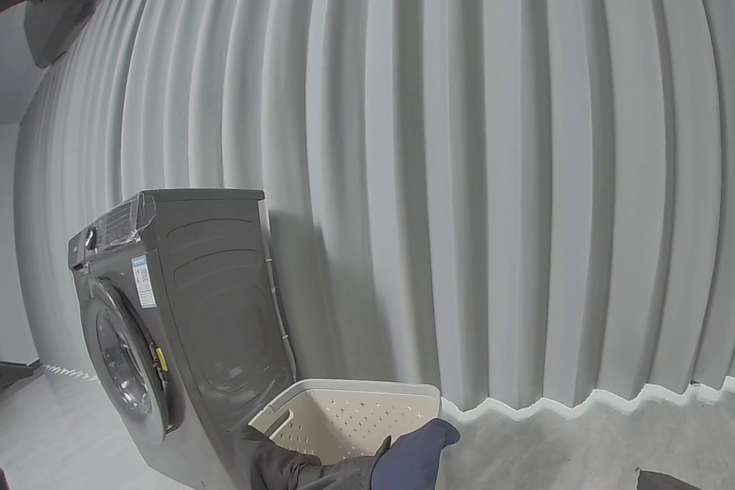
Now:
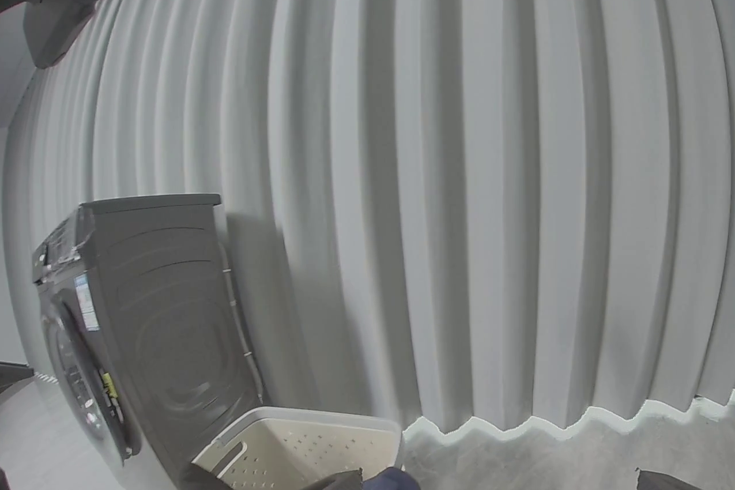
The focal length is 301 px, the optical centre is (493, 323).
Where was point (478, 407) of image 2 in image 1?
[494, 389]
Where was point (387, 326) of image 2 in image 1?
[415, 312]
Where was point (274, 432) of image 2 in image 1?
[318, 401]
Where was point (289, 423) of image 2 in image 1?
[333, 393]
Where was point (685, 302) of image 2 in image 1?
[680, 295]
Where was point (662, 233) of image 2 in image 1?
[659, 233]
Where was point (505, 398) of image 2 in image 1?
[519, 379]
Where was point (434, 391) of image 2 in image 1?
[455, 373]
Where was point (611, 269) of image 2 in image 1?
[614, 264]
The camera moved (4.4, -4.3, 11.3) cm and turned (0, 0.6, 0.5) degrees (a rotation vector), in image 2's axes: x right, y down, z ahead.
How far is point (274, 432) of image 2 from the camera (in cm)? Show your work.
Match in image 1: (318, 401)
Lens distortion: too large to triangulate
Depth ≈ 54.7 cm
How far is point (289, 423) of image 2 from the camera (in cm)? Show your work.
Match in image 1: (333, 393)
Lens distortion: too large to triangulate
Depth ≈ 54.1 cm
